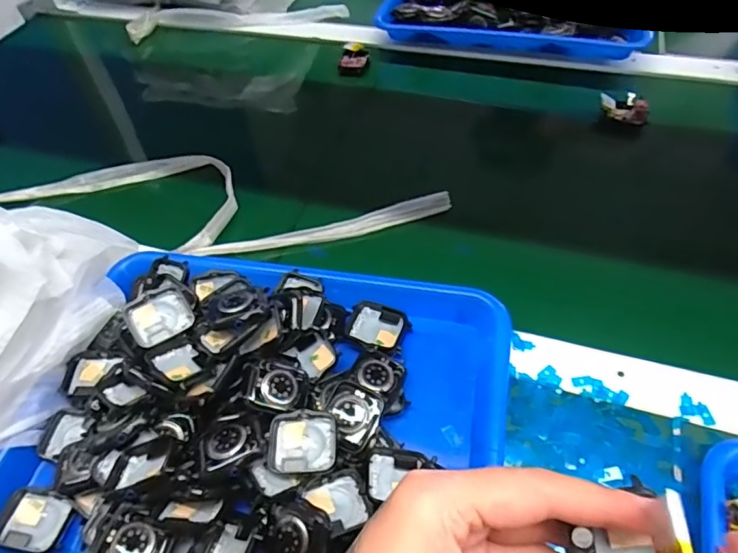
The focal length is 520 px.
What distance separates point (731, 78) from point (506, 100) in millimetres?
281

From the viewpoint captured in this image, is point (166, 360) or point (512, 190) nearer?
point (166, 360)

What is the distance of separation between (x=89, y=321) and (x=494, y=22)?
53.9 centimetres

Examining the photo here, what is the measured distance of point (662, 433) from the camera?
355 mm

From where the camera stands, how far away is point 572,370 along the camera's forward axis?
0.39 meters

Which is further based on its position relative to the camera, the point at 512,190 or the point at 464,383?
the point at 512,190

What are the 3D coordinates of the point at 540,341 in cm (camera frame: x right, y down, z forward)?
(13.3, 5.1, 40.5)

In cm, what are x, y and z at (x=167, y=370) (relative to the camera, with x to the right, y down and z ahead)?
(-13.9, 6.6, 36.1)

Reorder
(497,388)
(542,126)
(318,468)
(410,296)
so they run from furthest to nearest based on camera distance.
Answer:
(542,126)
(410,296)
(497,388)
(318,468)

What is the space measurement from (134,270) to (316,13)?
48.6 centimetres

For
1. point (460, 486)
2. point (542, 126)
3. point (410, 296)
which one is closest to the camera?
point (460, 486)

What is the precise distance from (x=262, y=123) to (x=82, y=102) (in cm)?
151.4

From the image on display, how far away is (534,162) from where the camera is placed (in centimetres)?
106.5

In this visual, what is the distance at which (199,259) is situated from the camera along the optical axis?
0.44m

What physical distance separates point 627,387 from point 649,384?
0.62 inches

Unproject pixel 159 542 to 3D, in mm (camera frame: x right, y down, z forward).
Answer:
(-124, 158, 309)

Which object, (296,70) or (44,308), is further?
(296,70)

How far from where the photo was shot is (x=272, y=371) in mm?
353

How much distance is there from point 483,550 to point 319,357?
20.7 centimetres

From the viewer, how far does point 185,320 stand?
381mm

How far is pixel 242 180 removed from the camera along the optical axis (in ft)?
7.98

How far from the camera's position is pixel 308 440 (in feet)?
1.09

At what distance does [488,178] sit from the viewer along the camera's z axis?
109.5 centimetres
